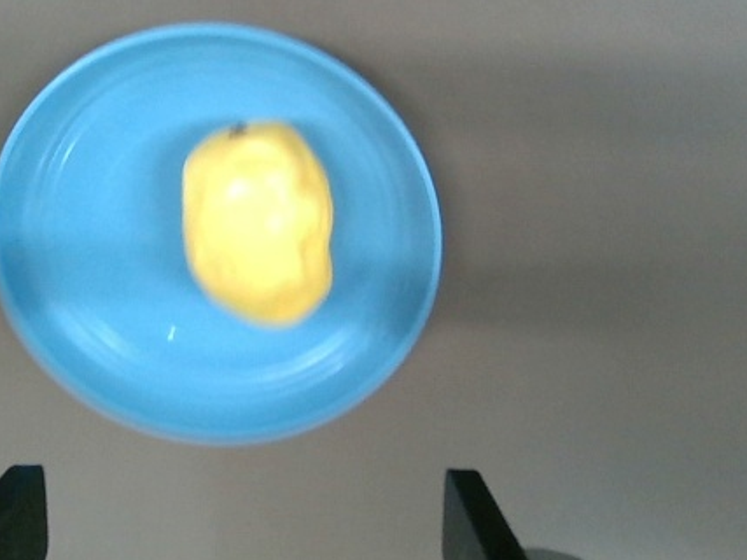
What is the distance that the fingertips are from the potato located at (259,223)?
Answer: 0.118 metres
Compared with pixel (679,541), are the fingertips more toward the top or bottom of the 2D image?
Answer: top
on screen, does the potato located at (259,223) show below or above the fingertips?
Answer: above
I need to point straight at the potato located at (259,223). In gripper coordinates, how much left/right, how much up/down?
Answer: left 0.002 metres; up 0.053 metres
